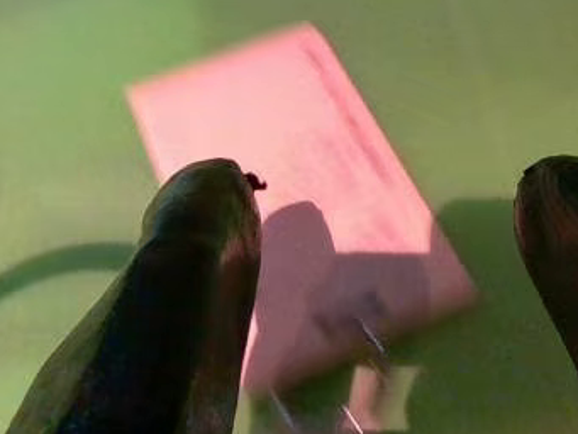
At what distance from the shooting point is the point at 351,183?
0.137 meters

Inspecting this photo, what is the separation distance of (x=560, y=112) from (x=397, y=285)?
0.053 meters

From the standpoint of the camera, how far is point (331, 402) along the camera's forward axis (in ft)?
0.388

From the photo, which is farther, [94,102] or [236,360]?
[94,102]

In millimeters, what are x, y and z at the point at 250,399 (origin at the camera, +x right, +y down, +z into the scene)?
(-6, 31, 121)

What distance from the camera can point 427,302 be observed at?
123mm

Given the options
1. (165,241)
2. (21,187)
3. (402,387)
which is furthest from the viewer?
(21,187)

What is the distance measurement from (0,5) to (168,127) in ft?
0.210

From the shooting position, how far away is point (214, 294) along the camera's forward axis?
0.075 meters

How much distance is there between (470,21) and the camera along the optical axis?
154 millimetres

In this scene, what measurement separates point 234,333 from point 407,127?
0.236 ft

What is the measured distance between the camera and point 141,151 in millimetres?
149

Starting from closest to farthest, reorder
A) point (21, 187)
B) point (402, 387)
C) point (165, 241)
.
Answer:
point (165, 241)
point (402, 387)
point (21, 187)

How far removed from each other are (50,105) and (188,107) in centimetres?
3.3

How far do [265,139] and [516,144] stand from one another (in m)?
0.052

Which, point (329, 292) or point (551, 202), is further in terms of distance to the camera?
point (329, 292)

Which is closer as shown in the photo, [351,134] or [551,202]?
[551,202]

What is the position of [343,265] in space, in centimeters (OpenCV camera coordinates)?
(1.0, 0.9, 12.8)

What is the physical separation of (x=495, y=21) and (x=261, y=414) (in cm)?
10.0

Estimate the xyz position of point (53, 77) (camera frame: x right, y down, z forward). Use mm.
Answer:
(-54, -33, 162)

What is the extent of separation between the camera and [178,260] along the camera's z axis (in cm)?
7.5

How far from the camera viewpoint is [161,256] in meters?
0.075

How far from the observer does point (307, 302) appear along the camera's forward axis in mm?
126
